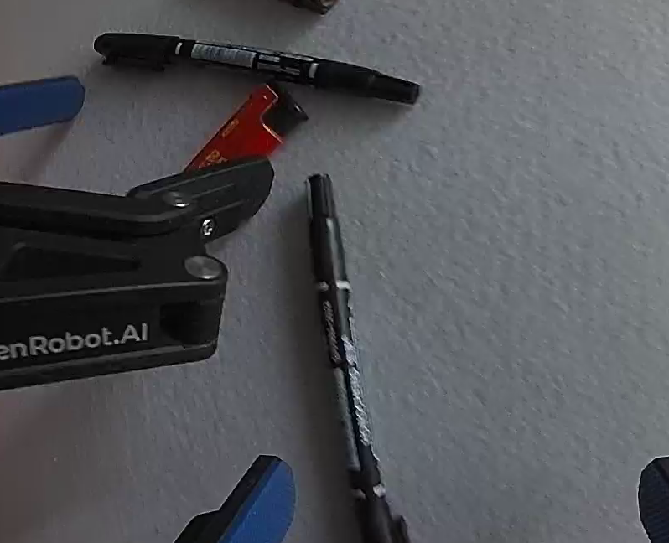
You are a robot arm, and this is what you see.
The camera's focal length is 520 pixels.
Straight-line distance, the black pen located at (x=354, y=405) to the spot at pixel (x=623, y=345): 90 millimetres.
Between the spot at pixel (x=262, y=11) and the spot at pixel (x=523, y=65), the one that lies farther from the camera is the spot at pixel (x=262, y=11).
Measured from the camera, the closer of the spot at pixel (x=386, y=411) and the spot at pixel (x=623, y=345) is the spot at pixel (x=623, y=345).
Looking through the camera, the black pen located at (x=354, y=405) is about 166 millimetres away.
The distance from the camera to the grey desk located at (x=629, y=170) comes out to 147 millimetres.
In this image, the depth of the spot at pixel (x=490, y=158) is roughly 163 millimetres.
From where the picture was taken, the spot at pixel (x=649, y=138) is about 145 millimetres away.
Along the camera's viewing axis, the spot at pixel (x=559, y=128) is 156 millimetres out.
